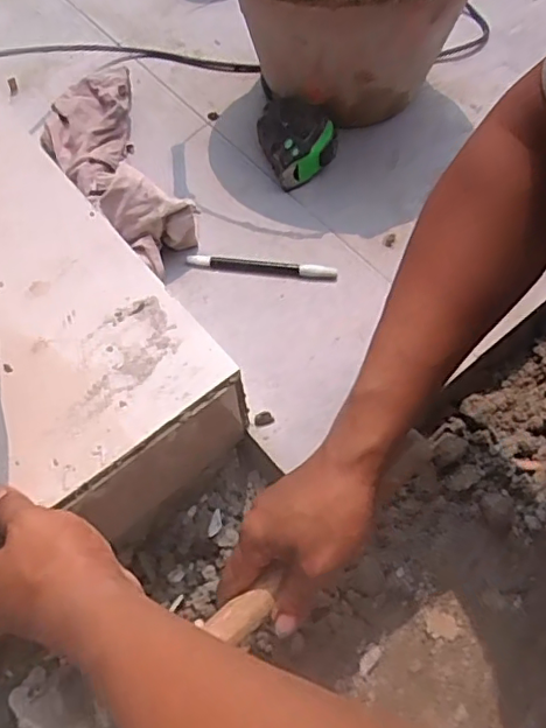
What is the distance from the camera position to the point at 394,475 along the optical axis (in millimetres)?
457

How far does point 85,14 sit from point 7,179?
395 millimetres

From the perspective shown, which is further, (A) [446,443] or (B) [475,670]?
(A) [446,443]

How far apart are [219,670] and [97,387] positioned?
24.6 cm

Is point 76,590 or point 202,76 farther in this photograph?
point 202,76

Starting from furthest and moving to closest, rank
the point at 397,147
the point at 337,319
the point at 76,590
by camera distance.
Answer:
1. the point at 397,147
2. the point at 337,319
3. the point at 76,590

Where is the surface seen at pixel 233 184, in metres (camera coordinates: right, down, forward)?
(-0.041, -0.190, 0.674)

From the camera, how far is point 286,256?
24.54 inches

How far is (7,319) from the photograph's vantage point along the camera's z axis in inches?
19.03

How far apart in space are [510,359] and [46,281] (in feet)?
1.417

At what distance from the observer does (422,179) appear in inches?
26.81

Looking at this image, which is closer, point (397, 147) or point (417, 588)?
point (417, 588)

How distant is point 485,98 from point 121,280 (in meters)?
0.497

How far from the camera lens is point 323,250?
624mm

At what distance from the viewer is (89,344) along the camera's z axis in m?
0.474

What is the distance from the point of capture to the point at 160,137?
70.9 centimetres

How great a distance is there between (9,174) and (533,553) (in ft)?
1.795

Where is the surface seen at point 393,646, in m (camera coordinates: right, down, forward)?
(0.095, 0.220, 0.532)

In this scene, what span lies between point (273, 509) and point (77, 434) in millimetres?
140

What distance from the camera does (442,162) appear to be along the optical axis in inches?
27.17

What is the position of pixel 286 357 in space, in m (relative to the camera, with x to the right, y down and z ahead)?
(0.012, -0.006, 0.576)

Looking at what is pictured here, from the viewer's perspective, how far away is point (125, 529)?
518mm

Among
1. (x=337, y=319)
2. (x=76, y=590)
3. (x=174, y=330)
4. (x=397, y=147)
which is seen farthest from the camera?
(x=397, y=147)
